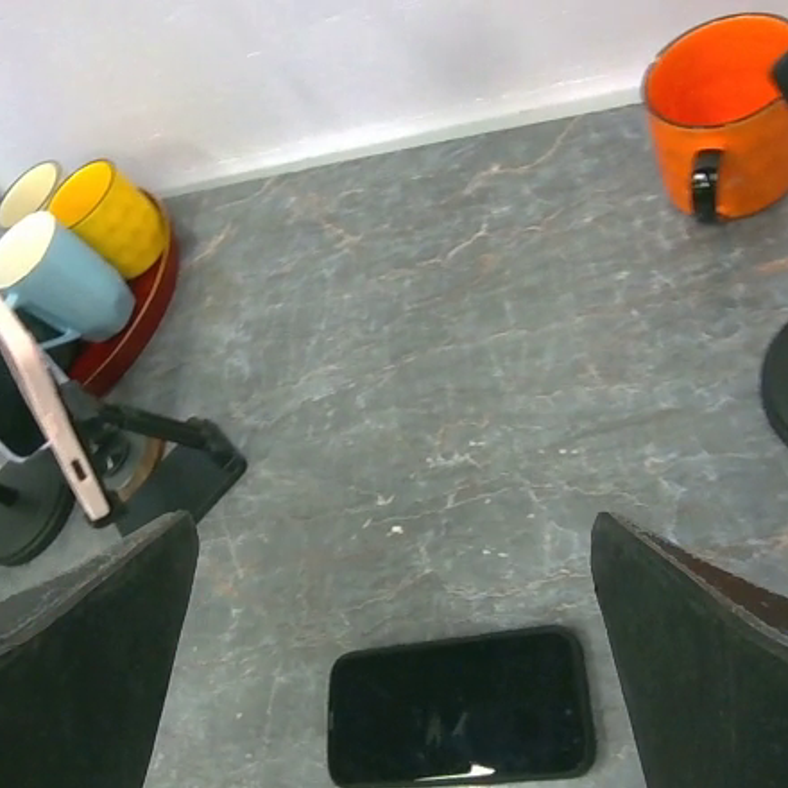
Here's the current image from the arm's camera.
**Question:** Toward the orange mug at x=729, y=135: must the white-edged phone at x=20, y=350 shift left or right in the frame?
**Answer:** Right.

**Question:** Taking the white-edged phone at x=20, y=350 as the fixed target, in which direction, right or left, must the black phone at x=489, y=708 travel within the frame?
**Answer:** Left.

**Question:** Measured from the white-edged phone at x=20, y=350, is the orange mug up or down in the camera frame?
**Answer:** Up.

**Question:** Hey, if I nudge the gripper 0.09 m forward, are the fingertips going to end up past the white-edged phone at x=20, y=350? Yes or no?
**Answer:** No.

